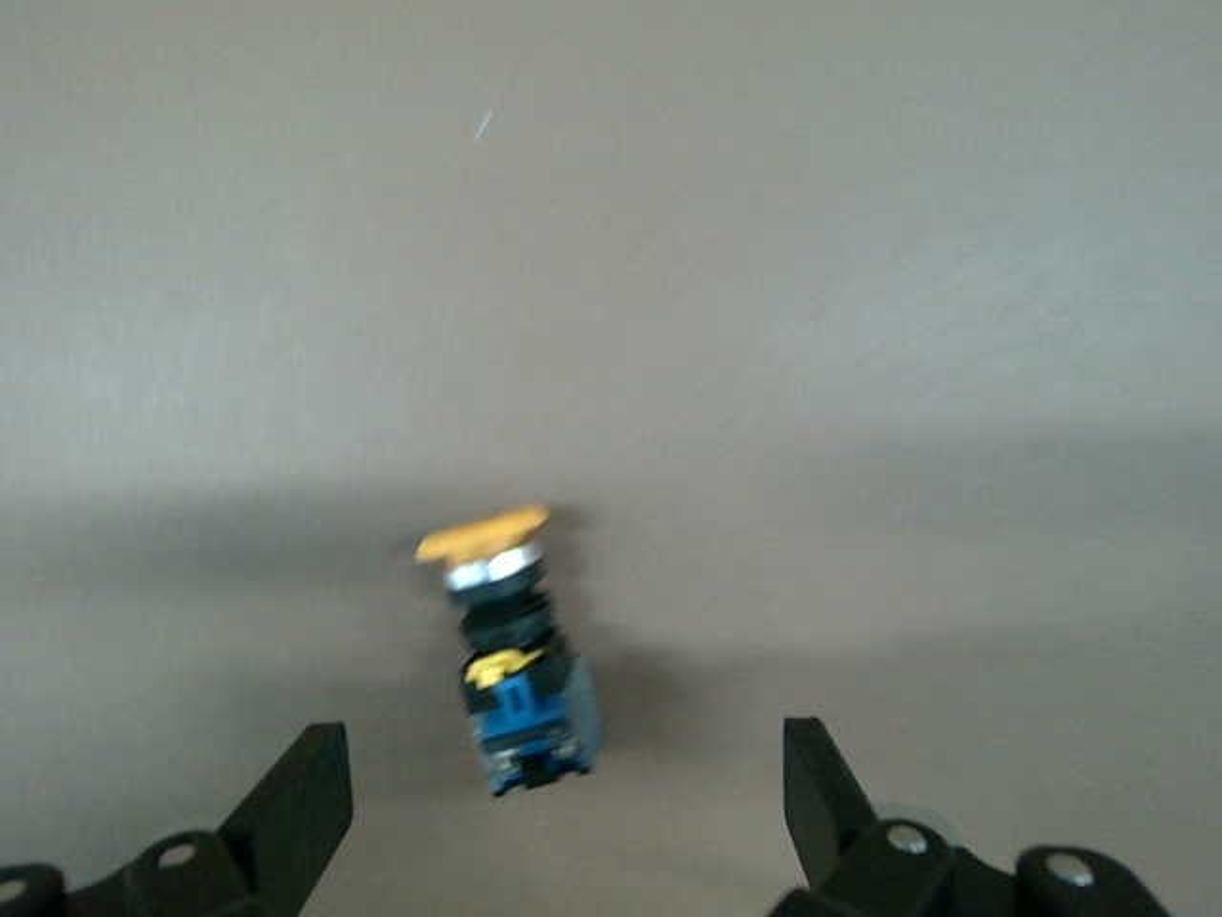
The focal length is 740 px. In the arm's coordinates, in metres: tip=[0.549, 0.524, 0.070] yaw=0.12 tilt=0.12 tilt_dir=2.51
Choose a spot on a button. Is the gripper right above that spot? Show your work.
Button: at (508, 654)
Going straight down, the gripper lands at: (599, 639)
Gap right in the image ≈ -0.024 m
Gap up in the image ≈ 0.002 m
Image right, in the arm's axes = (cos(yaw), sin(yaw)) = (cos(0.12), sin(0.12)) = (0.993, 0.120)
Image up, in the arm's axes = (-sin(yaw), cos(yaw)) = (-0.120, 0.993)
Move = gap right × image right + gap up × image up = -0.024 × (0.993, 0.120) + 0.002 × (-0.120, 0.993) = (-0.024, -0.001) m
Target = tip + move = (0.549, 0.524) + (-0.024, -0.001) = (0.525, 0.523) m
Distance to move = √((-0.024)² + (-0.001)²) = 0.024 m
Lined up (within 0.02 m)? 0.024 ≥ 0.02, so no
